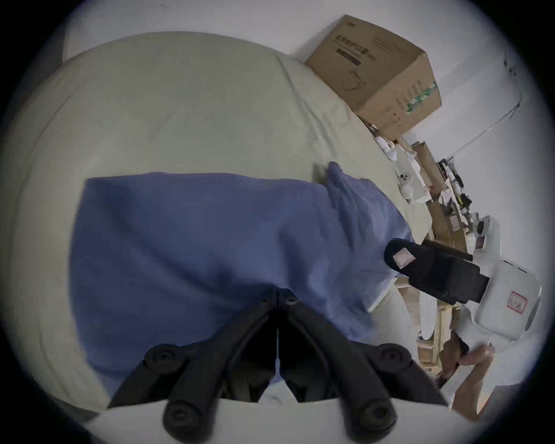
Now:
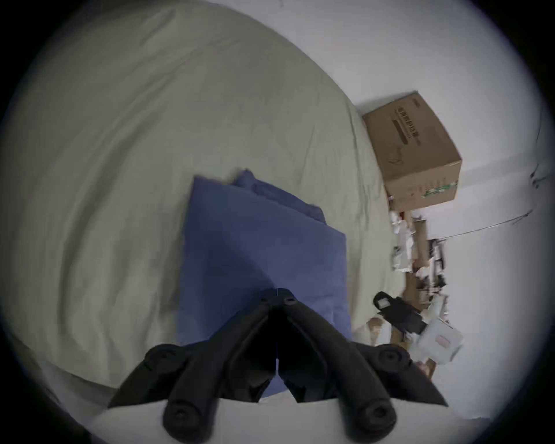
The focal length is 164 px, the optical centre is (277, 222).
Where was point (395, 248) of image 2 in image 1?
[400, 177]
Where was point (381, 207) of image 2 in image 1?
[358, 135]
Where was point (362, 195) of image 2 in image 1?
[310, 120]
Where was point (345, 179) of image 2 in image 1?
[266, 107]
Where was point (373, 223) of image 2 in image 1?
[348, 149]
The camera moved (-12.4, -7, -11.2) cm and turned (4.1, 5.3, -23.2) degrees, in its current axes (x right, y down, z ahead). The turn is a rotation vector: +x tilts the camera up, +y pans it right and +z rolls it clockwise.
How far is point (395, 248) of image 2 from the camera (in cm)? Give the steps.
Same point in image 1: (400, 177)
Lens distortion: too large to triangulate
Depth: about 64.9 cm
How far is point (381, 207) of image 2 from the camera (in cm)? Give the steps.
Same point in image 1: (358, 135)
Lens distortion: too large to triangulate
Depth: about 57.1 cm
